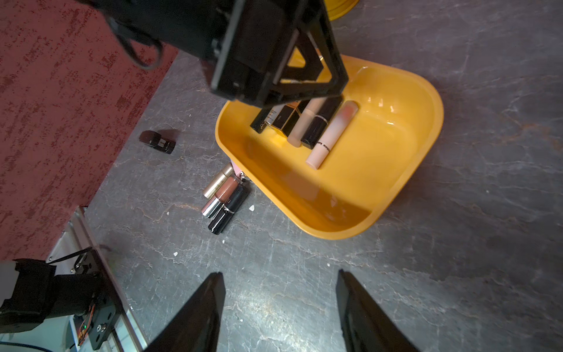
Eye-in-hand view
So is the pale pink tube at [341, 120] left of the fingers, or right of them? right
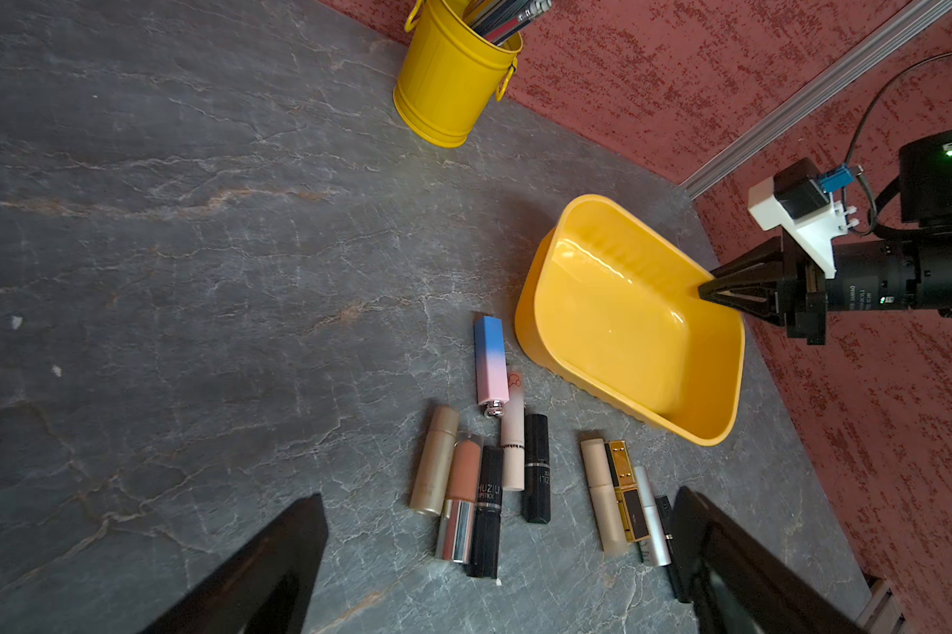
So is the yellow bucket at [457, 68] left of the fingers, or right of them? left
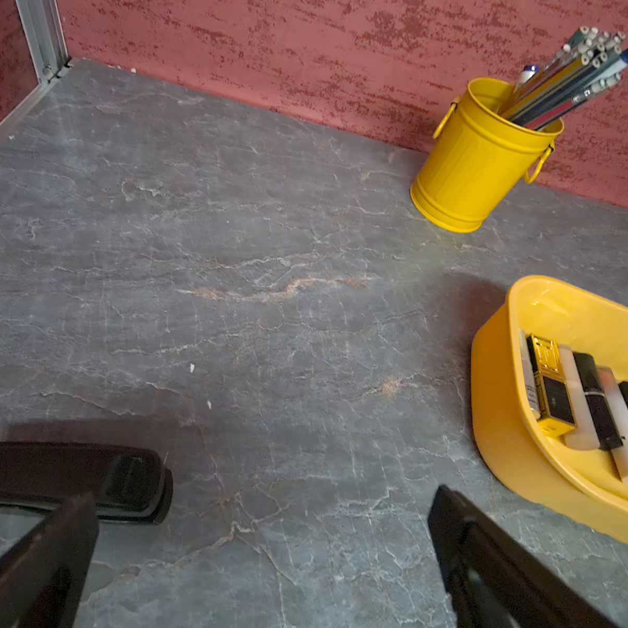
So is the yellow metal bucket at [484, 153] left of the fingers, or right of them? right
